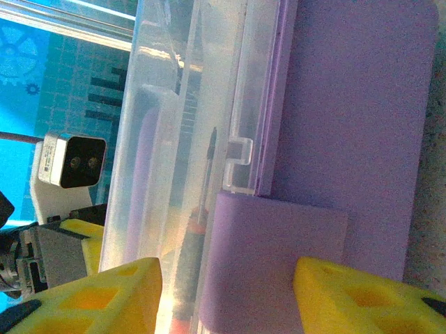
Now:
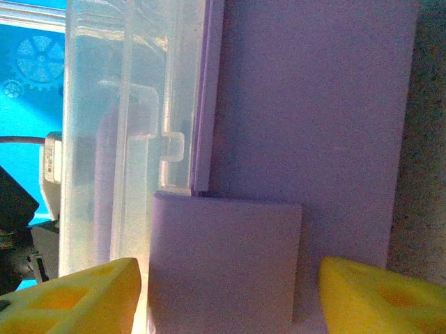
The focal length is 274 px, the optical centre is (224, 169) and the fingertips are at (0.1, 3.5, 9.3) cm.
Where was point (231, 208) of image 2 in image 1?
[289, 211]
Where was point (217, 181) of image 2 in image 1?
[275, 185]
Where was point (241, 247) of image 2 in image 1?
[293, 247]
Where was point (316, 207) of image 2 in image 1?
[357, 214]
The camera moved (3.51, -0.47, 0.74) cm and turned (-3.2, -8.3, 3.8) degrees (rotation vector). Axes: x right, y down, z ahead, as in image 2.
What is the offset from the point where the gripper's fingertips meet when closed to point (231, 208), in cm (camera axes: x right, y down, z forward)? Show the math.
Match in image 1: (289, 211)
Lens distortion: small
With the camera's turn undone = (289, 211) rotated by (3.2, 8.3, -3.8) degrees = (334, 191)
Parallax in x = 334 - 231 = 103 px
Pixels from centre = 334 - 224 = 110 px
Depth = (focal length * move right - pixels from centre * move ahead) / parallax = (274 * 3.51 - 110 * 0.74) / 103 = (961.74 - 81.4) / 103 = 880.34 / 103 = 8.5 cm
Right of the camera = (x - centre x) * depth / focal length = (231 - 224) * 8.5 / 274 = 0.2 cm
Down from the camera = (y - centre y) * depth / focal length = (208 - 169) * 8.5 / 274 = 1.2 cm
Offset = (right, down, depth) - fingertips = (0.2, 1.2, 8.5) - (0.1, 3.5, 9.3) = (0.1, -2.3, -0.8) cm
Between the fingers? no
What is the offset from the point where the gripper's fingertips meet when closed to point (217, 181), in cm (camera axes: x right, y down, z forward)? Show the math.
Match in image 1: (275, 185)
Lens distortion: small
With the camera's turn undone = (275, 185) rotated by (3.2, 8.3, -3.8) degrees = (318, 165)
Parallax in x = 318 - 217 = 101 px
Pixels from centre = 318 - 224 = 94 px
Depth = (focal length * move right - pixels from centre * move ahead) / parallax = (274 * 3.51 - 94 * 0.74) / 101 = (961.74 - 69.56) / 101 = 892.18 / 101 = 8.8 cm
Right of the camera = (x - centre x) * depth / focal length = (217 - 224) * 8.8 / 274 = -0.2 cm
Down from the camera = (y - centre y) * depth / focal length = (181 - 169) * 8.8 / 274 = 0.4 cm
Offset = (right, down, depth) - fingertips = (-0.2, 0.4, 8.8) - (0.1, 3.5, 9.3) = (-0.3, -3.1, -0.5) cm
Between the fingers? no
